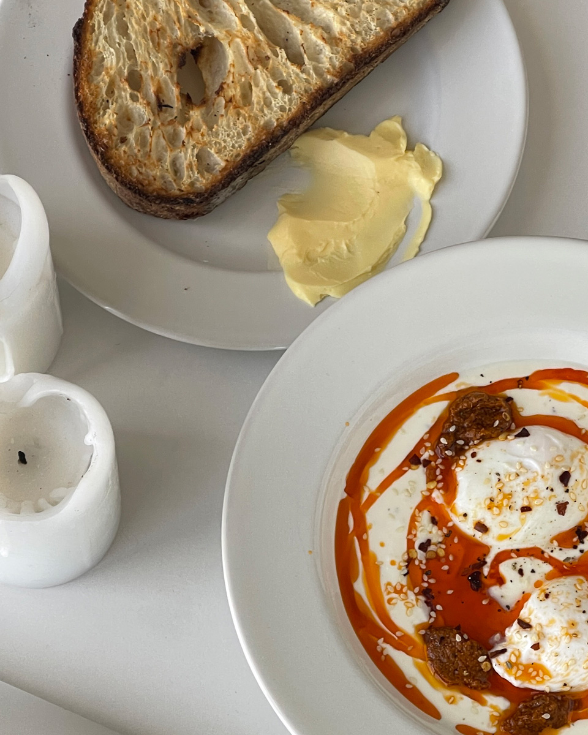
Could you estimate how far the whipped butter at (351, 208) is from the camera? A rough figure will do.
Answer: about 584 millimetres
Distance, pixel (295, 368) to the whipped butter at (351, 208)? A rough figure will do.
Answer: about 103 millimetres
I want to know how far pixel (561, 425) is from the camera. A rough figure will do.
Answer: about 526 millimetres
Less than 900 millimetres from the camera: is that where pixel (337, 35) is? Return a boolean.
Answer: true
How much distance separates the camera from pixel (295, 368)? A rough figure will do.
Answer: about 511 millimetres
Please report the distance between the lens and pixel (489, 345). A rough figure will do.
Answer: about 521 millimetres
